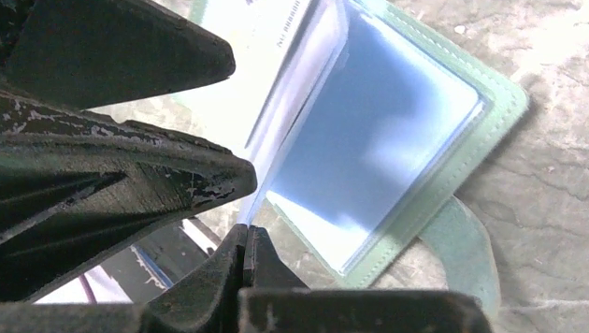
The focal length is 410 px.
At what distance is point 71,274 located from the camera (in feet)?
0.332

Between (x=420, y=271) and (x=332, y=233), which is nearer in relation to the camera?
(x=420, y=271)

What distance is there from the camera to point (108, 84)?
0.421 ft

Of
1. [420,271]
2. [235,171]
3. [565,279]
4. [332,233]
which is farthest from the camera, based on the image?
[332,233]

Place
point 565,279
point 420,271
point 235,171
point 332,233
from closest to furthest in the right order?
1. point 235,171
2. point 565,279
3. point 420,271
4. point 332,233

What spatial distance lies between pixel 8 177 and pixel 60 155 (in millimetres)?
14

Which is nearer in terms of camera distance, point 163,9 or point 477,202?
point 163,9

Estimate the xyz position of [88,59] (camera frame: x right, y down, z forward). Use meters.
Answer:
(-0.063, -0.032, 0.120)

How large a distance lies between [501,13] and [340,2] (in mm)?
58

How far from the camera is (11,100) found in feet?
0.239

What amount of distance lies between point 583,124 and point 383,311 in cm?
11.8

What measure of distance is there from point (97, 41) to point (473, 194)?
131mm

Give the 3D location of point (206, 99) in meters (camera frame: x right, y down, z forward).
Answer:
(-0.051, -0.038, 0.233)

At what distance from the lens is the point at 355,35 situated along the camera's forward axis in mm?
161

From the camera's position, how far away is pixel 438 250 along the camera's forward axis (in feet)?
0.507

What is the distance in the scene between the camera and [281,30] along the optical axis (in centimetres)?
18.0

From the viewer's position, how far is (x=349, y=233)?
7.01 inches

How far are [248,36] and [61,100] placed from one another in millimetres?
98

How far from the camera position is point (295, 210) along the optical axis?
0.648 feet

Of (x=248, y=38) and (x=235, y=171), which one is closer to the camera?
(x=235, y=171)

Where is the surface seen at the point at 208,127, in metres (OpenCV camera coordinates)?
(-0.051, -0.023, 0.236)

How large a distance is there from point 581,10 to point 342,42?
0.242ft

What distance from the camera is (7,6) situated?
0.103m
